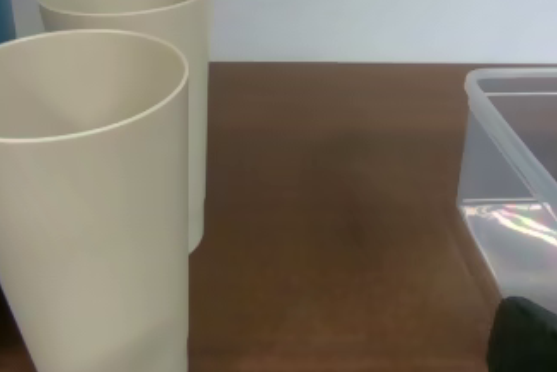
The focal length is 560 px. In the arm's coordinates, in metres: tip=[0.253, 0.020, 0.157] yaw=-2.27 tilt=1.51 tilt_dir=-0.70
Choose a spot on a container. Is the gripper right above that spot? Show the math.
Container: pixel (528, 235)
Going straight down, the gripper lands: below the picture
Gap right in the picture ≈ 0.156 m
Gap up in the picture ≈ 0.161 m
Picture right, in the arm's axes = (cos(yaw), sin(yaw)) = (cos(-2.27), sin(-2.27)) = (-0.644, -0.765)
Picture up, in the arm's axes = (-sin(yaw), cos(yaw)) = (0.765, -0.644)
Move = gap right · picture right + gap up · picture up = 0.156 · (-0.644, -0.765) + 0.161 · (0.765, -0.644) = (0.023, -0.223) m
Goal = tip + move = (0.253, 0.020) + (0.023, -0.223) = (0.276, -0.203) m
Distance to move = √(0.023² + (-0.223)²) = 0.224 m
Lined up (within 0.02 m)? 0.224 ≥ 0.02, so no
